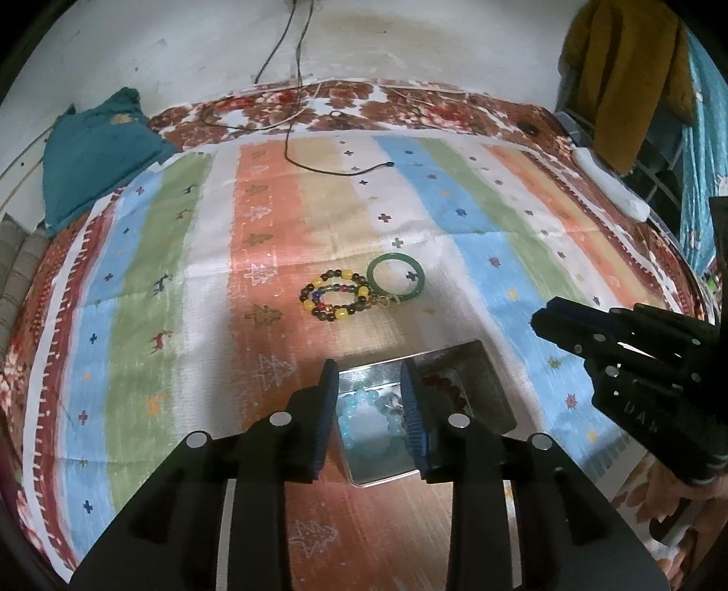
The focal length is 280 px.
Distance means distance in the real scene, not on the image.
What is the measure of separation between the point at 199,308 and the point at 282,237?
0.15 m

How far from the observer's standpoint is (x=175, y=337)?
10.43 inches

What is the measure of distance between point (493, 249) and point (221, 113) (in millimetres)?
827

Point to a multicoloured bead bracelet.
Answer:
(334, 296)

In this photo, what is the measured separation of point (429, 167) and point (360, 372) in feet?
1.61

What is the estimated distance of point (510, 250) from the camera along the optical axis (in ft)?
1.36

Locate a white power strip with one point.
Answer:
(610, 186)

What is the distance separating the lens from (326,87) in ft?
2.34

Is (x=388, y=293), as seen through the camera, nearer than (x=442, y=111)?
Yes

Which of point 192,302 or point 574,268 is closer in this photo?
point 192,302

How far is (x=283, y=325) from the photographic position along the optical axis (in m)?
0.29

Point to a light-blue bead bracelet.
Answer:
(364, 416)

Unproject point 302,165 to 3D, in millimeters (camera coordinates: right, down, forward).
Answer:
(-129, -262, 489)

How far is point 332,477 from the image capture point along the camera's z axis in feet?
0.69

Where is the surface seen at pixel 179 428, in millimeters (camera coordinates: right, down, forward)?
(-186, 126, 207)

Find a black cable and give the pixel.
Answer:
(335, 173)

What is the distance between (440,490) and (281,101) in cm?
97.5

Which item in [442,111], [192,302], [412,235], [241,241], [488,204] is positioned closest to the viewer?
[192,302]

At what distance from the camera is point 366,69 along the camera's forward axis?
0.73m

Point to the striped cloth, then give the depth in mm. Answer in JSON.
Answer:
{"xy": [500, 254], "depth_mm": 405}

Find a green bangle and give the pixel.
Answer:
(396, 276)

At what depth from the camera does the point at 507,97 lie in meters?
0.87

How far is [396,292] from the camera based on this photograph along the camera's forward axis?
1.125 feet
